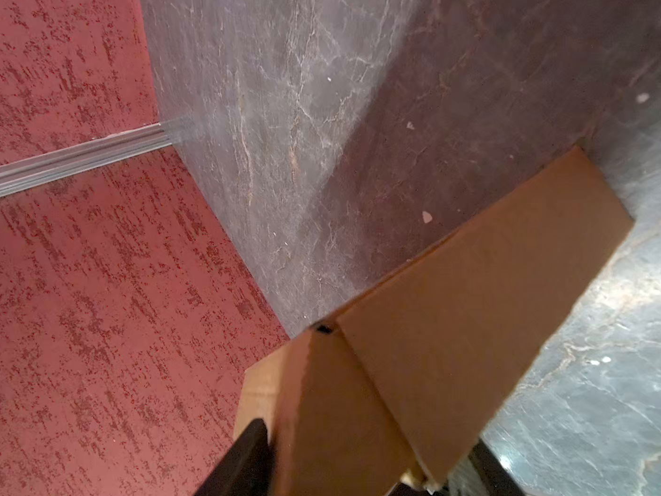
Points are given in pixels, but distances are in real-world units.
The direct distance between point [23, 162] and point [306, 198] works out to 62.9 cm.
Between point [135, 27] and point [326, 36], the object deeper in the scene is point [135, 27].
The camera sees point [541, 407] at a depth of 21.2 cm.
